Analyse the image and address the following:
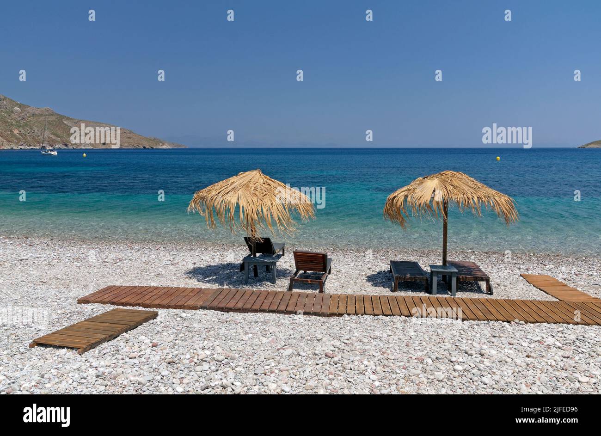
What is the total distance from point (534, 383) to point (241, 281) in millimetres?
6897

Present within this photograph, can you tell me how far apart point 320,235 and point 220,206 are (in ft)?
27.6

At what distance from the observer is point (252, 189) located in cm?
887

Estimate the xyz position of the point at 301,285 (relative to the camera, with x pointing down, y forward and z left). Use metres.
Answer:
(1.77, 9.54, -0.02)

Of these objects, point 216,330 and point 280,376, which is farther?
point 216,330

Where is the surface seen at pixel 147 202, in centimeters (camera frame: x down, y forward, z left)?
(-107, 2558, 1074)

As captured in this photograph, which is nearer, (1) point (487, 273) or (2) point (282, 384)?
(2) point (282, 384)

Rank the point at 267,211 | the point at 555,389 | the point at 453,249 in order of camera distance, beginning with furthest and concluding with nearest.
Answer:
the point at 453,249
the point at 267,211
the point at 555,389

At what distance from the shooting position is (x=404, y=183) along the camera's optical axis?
38.4 meters

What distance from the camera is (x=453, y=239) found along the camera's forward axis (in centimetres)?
1549

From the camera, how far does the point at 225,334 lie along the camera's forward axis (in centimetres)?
598

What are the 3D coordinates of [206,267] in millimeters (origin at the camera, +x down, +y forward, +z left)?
(1499, 11133, 2877)

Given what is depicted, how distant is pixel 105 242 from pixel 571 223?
2194 cm

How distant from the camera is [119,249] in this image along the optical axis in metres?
13.5

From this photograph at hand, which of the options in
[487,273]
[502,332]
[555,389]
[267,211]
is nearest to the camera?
[555,389]

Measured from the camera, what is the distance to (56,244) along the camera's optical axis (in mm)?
14461

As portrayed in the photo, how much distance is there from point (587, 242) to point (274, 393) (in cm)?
1571

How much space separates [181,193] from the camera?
31.1m

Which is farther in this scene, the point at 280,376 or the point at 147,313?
the point at 147,313

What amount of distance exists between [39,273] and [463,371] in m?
10.7

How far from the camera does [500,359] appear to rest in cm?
523

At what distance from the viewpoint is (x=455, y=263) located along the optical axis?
31.7 feet
